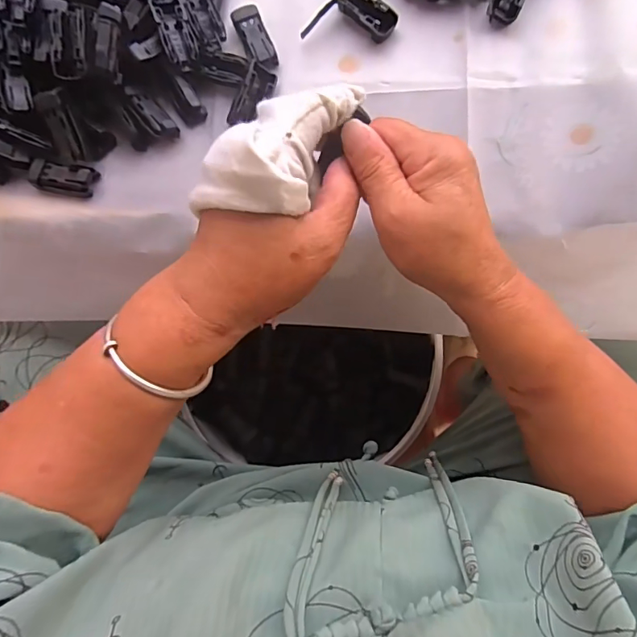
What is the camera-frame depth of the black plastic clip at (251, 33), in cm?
33.0
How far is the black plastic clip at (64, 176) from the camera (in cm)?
32.5
